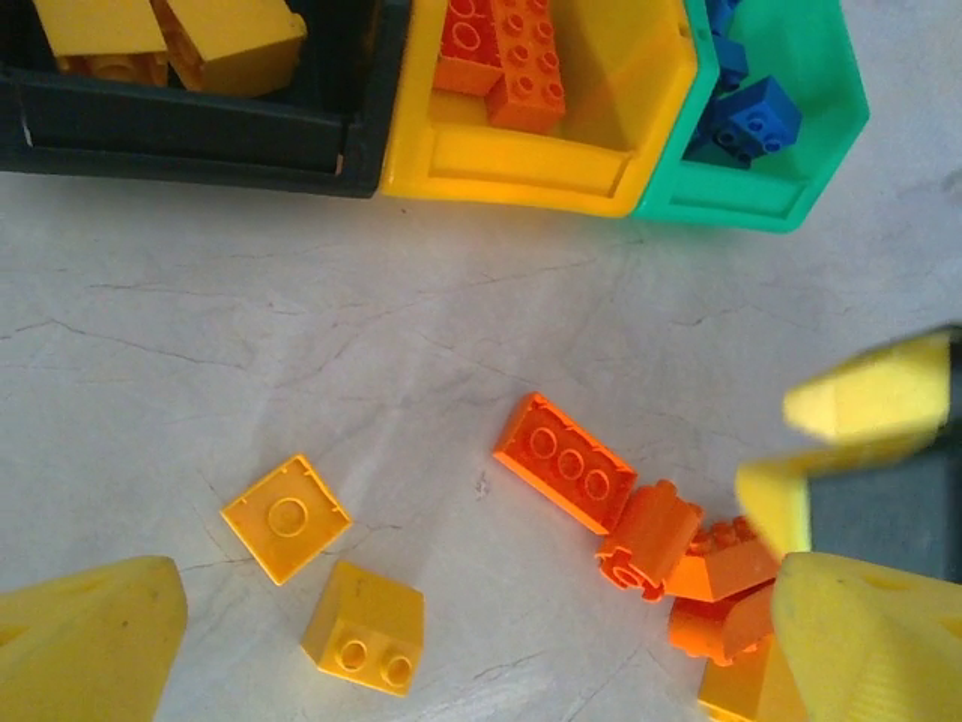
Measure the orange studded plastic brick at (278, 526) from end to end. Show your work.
Physical size ≈ 3.0 cm
Endpoints: (250, 548), (327, 490)
Apparent size = √((327 − 250)² + (548 − 490)²) = 96 px
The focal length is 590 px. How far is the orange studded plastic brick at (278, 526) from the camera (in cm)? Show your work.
Depth = focal length × physical size / apparent size = 590 × 3.0 / 96 = 18.4 cm
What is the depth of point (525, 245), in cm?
27.9
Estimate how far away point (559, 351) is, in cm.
27.6
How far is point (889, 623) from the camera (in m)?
0.069
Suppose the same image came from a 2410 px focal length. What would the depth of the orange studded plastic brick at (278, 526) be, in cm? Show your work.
Depth = focal length × physical size / apparent size = 2410 × 3.0 / 96 = 75.3 cm
